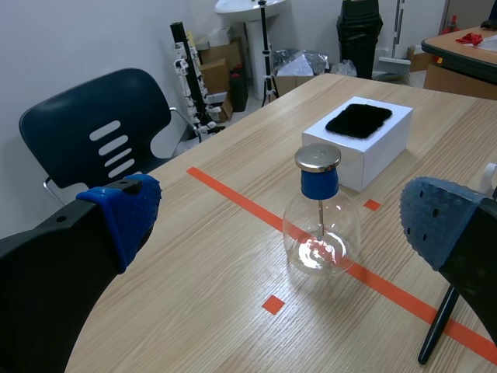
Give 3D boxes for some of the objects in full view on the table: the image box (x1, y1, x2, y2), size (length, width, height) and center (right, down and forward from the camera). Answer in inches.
1. clear glass jar: [283, 145, 360, 276]; [3.4, 2.3, 6.1]; [3.2, 1.6, 13.4] in

